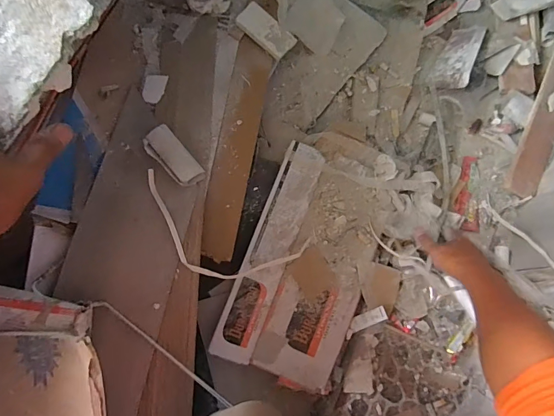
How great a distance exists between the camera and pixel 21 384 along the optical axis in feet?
1.296

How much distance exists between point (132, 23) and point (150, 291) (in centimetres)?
45.1

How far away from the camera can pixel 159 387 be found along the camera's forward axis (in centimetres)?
53.0

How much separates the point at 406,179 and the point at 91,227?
1.839 feet

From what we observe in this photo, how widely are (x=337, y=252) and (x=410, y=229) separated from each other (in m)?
0.146

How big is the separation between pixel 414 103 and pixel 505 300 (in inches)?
18.80

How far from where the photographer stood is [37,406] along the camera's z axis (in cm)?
38.2

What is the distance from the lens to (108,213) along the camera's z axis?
1.770 ft

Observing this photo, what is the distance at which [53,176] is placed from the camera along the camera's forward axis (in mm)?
527

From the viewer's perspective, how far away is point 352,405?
643 mm

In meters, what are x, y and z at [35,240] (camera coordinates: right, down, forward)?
(-0.340, 0.045, 0.501)

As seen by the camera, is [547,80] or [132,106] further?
[547,80]

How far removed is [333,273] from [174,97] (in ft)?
1.380

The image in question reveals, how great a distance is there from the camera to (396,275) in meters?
0.674

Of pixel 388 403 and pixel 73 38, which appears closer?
pixel 73 38

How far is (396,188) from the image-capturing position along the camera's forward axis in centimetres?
69.1

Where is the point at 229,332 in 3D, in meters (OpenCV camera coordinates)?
(-0.082, 0.215, 0.615)

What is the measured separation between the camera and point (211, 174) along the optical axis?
61.3 centimetres

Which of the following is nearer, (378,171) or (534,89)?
(378,171)

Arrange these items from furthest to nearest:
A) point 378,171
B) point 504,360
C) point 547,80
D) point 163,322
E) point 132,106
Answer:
point 547,80 → point 378,171 → point 132,106 → point 163,322 → point 504,360

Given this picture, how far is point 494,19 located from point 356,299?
0.709 m

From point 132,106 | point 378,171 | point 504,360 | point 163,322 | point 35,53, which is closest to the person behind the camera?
point 35,53

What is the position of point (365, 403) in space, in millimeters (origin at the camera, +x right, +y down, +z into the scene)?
(159, 352, 644)
